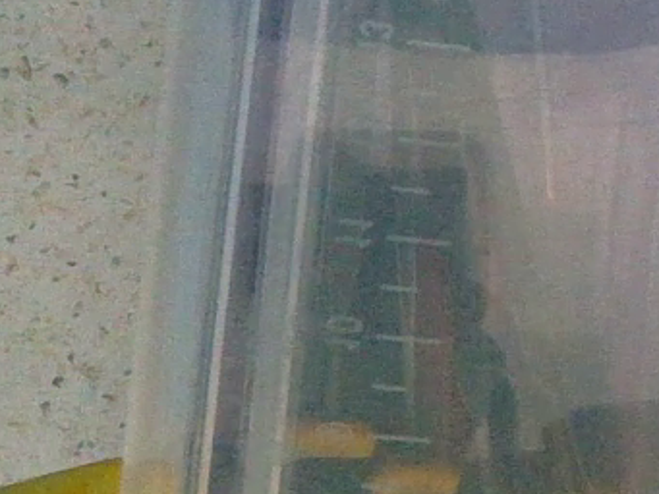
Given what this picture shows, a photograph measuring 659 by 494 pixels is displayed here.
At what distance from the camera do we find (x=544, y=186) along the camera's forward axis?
0.281 feet

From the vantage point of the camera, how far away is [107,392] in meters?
0.203

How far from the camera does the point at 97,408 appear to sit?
20.3cm

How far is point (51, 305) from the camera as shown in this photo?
203 mm

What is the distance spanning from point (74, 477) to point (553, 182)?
0.208 feet

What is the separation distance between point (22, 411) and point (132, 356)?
0.031m

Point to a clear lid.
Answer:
[484, 143]

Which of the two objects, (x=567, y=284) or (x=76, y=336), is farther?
(x=76, y=336)

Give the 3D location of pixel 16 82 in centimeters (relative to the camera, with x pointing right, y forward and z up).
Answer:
(-7.8, 20.2, 4.2)

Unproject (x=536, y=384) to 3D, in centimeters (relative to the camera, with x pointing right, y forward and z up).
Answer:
(2.4, 8.6, -1.6)

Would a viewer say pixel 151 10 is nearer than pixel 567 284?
No

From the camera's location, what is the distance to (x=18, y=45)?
202 mm

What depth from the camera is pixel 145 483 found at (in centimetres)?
8.9

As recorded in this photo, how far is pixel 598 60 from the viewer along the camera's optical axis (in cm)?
8.5

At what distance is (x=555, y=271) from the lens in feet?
0.280
